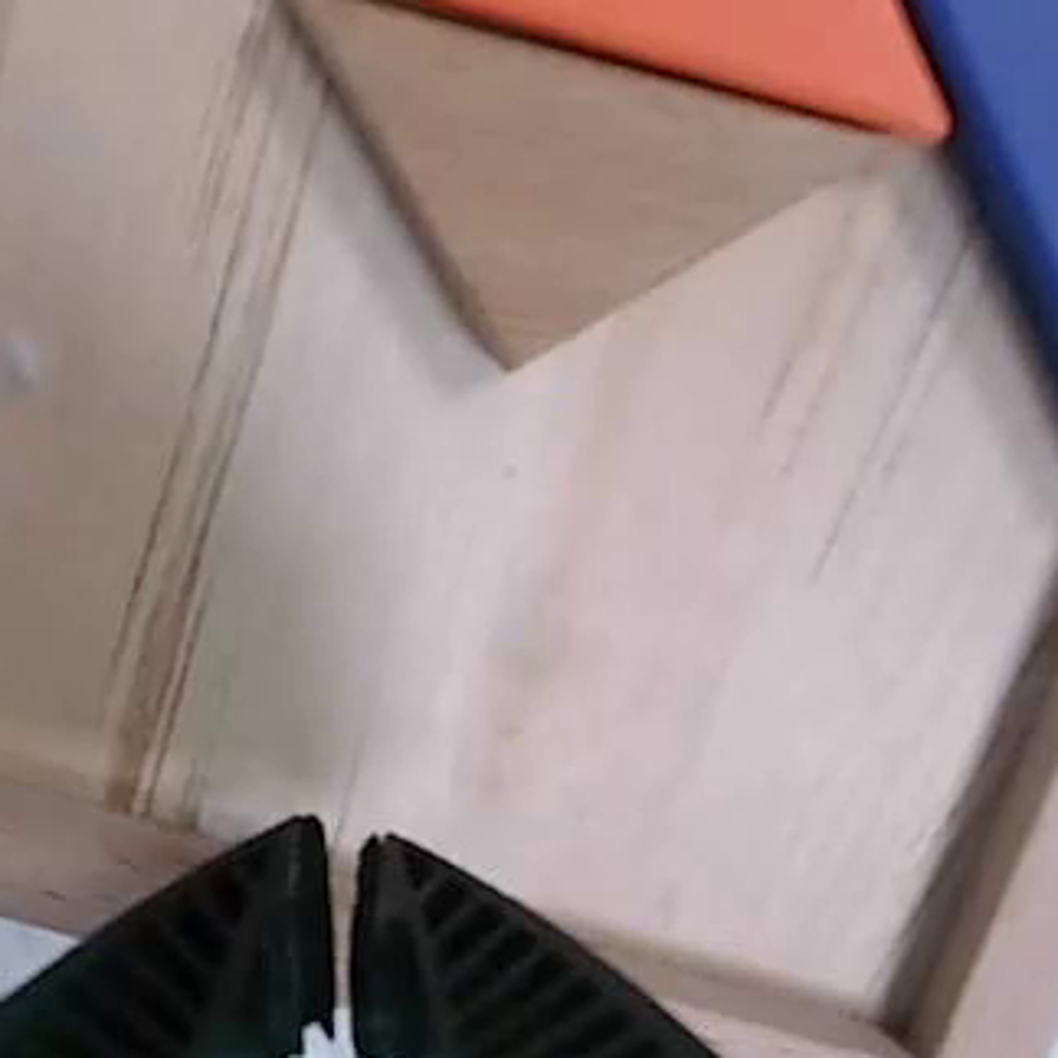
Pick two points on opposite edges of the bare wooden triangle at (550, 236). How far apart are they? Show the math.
Actual size: about 2.6 cm
Opposite edges: (515, 364), (599, 64)
Size in pixels = sqrt((599 - 515)^2 + (364 - 64)^2) = 312 px
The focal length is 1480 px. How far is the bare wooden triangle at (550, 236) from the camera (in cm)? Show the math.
Distance from the camera = focal length * actual size / size in pixels = 1480 * 2.6 / 312 = 12.3 cm
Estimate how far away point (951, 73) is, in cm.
12.1
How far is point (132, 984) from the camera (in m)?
0.108
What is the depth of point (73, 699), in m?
0.146
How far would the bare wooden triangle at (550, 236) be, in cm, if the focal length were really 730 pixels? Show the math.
Distance from the camera = focal length * actual size / size in pixels = 730 * 2.6 / 312 = 6.1 cm
